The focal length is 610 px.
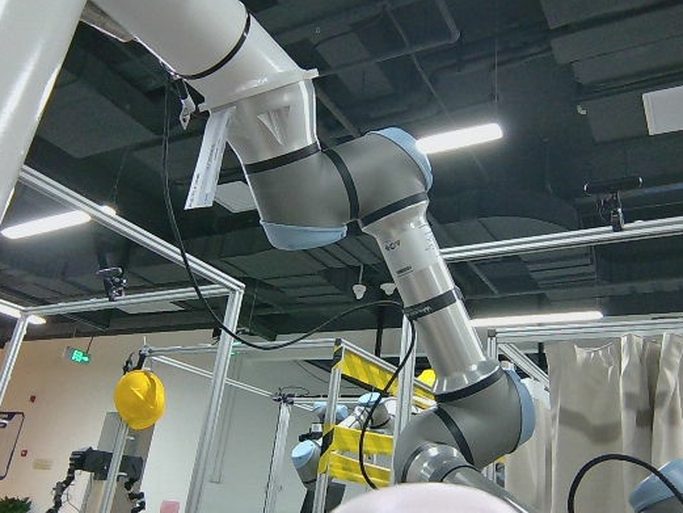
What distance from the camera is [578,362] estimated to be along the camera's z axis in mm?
1876

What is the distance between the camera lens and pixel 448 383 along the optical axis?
827 mm

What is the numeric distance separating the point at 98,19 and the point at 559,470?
66.02 inches

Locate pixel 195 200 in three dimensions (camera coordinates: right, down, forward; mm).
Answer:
(-176, -68, 746)

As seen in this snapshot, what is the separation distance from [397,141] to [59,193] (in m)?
0.922

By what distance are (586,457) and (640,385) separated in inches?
10.37

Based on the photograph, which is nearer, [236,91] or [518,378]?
[236,91]

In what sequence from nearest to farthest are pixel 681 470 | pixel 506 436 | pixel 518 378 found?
pixel 681 470 < pixel 506 436 < pixel 518 378

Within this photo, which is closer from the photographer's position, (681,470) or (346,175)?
(681,470)

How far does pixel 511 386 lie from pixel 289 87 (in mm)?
503

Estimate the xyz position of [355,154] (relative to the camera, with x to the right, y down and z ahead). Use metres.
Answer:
(0.021, -0.148, 0.880)

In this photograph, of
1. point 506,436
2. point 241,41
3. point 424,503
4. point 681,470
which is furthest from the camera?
point 506,436

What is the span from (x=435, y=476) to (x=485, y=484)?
56mm

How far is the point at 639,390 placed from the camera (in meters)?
1.711

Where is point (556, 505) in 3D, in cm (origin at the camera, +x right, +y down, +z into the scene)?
(62.8, 72.9, 173.8)

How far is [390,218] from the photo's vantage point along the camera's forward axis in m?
0.885

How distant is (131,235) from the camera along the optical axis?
161.7 cm

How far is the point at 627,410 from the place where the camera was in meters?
1.688

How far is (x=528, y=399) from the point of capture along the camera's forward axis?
844 millimetres

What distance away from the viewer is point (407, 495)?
0.526 feet

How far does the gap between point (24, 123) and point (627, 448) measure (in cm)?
167.5

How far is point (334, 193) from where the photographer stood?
2.790ft

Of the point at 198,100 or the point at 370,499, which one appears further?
the point at 198,100
